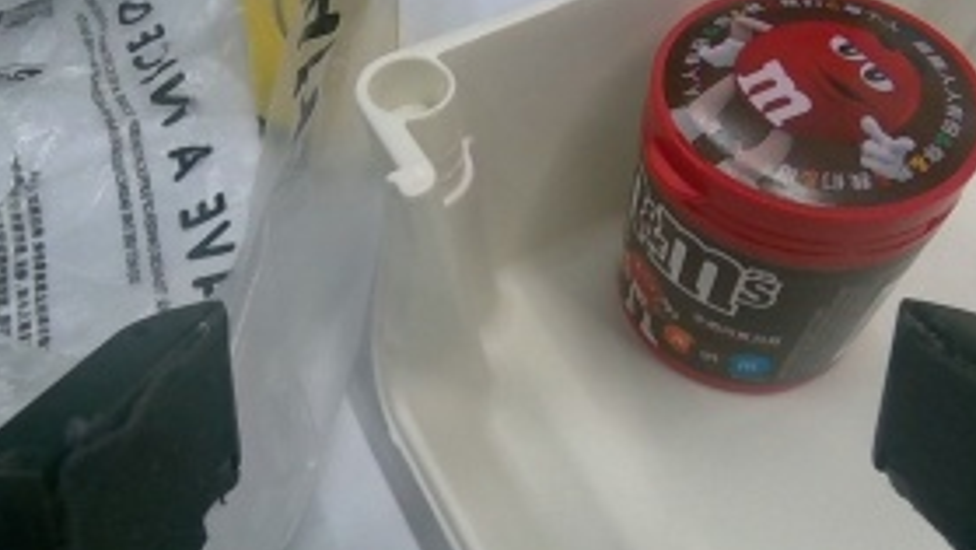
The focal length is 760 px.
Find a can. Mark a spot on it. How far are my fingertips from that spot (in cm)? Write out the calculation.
Where the fingertips would meet: pixel (551, 351), depth ≈ 11.2 cm
Can: pixel (816, 110), depth ≈ 14.1 cm
Ahead = object depth − fingertip depth = 14.1 − 11.2 = 2.9 cm
Right of the fingertips ≈ 5.2 cm
Down from the fingertips ≈ -4.3 cm
Straight-line distance = √(ahead² + right² + down²) = √(2.9² + 5.2² + (-4.3)²) = 7.3 cm
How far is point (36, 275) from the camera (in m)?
0.219
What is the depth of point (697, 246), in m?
0.153
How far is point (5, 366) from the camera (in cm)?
18.6
